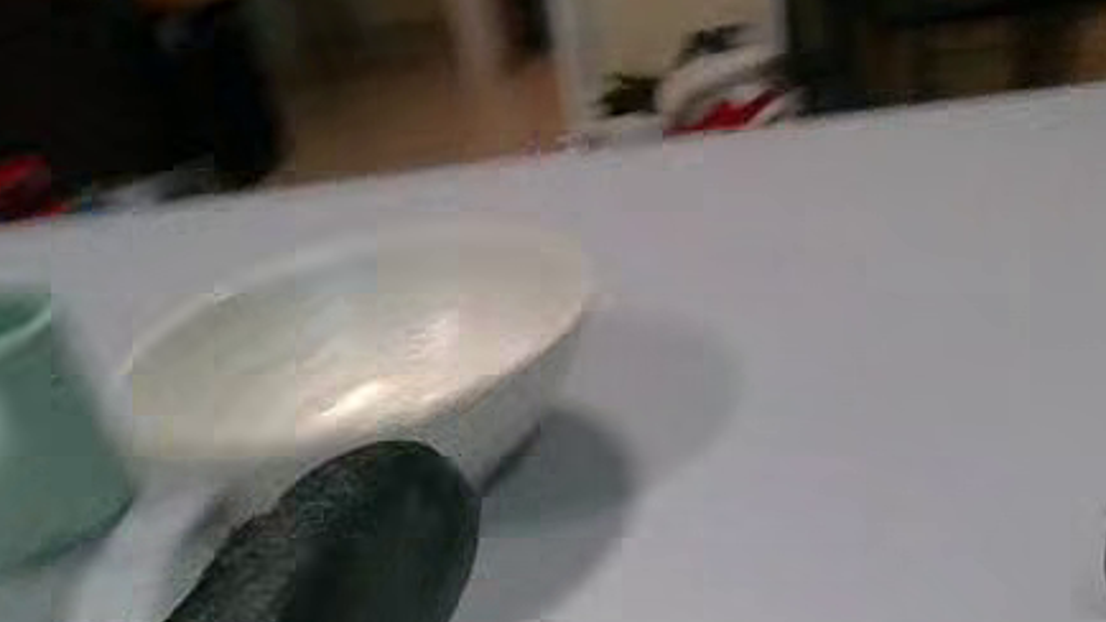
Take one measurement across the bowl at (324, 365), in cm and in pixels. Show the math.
Physical size ≈ 14.8 cm
Edge pixels: (125, 392), (580, 332)
Size in pixels = sqrt((580 - 125)^2 + (392 - 332)^2) = 459 px
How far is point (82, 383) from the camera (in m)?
0.356
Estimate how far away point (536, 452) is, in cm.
36.3
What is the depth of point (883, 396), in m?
0.364
